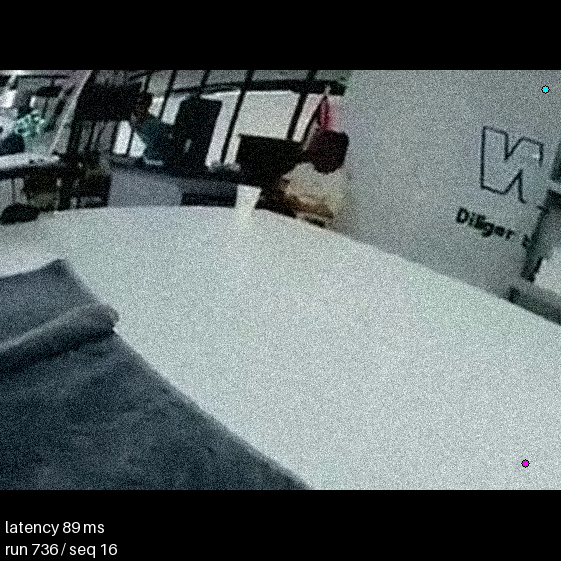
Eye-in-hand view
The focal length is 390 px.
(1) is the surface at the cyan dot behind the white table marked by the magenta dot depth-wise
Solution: yes
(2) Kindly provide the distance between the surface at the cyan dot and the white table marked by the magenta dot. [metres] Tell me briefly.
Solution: 2.86 m
